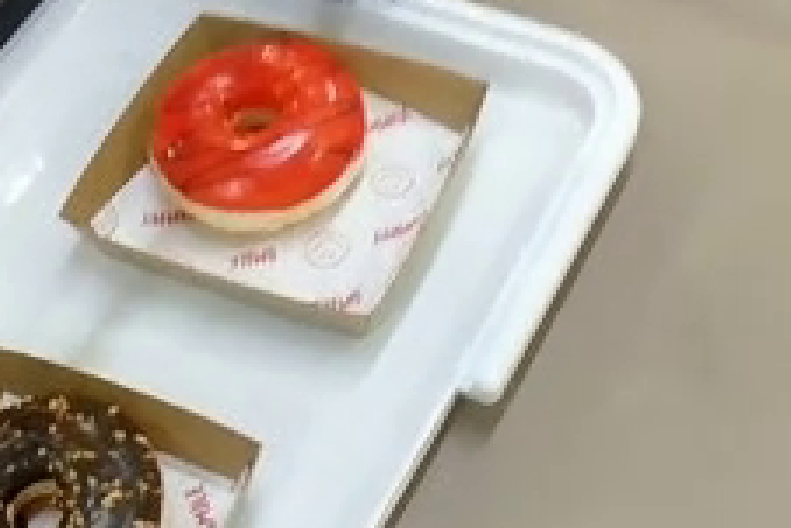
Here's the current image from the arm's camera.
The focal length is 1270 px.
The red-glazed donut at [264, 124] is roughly 89 mm across.
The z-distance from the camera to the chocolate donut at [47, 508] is 460 mm.
